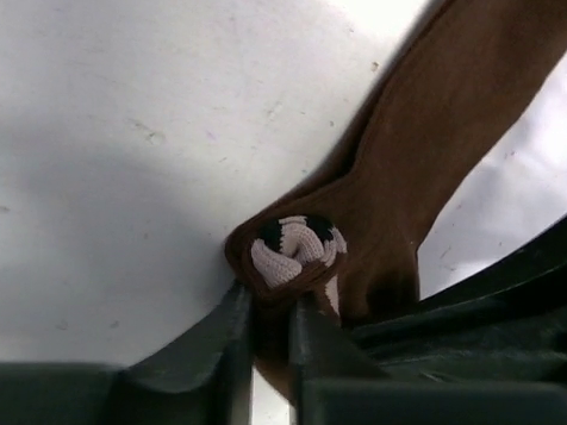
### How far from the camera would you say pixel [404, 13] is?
approx. 148 mm

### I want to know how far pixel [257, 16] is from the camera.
approx. 118 mm

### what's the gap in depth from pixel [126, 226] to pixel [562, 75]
approx. 109 mm

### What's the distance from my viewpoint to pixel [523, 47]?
approx. 188 mm

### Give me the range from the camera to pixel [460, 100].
approx. 180 mm

